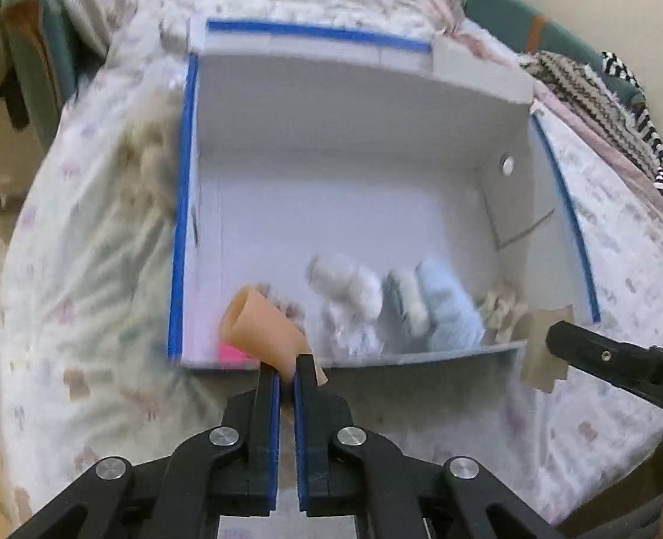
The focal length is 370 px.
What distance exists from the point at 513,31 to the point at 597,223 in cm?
106.0

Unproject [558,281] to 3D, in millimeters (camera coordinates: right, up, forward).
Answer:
(224, -11, 310)

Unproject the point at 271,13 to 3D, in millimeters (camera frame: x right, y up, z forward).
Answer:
(-121, 599, 700)

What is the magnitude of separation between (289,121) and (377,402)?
0.864 feet

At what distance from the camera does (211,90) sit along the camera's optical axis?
0.27 m

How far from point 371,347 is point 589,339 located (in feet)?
0.60

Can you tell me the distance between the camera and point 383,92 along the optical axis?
301mm

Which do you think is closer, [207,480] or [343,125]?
[207,480]

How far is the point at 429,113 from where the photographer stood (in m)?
0.33

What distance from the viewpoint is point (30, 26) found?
0.28 metres

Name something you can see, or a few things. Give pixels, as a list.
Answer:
- peach band [260,327]

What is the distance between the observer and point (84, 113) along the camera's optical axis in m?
0.36

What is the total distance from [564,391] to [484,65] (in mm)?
401

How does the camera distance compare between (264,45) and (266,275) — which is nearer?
(266,275)

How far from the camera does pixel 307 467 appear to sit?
0.07m

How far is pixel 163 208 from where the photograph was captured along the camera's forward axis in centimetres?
32.8

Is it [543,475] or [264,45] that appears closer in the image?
[543,475]

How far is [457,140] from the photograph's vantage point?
375 mm
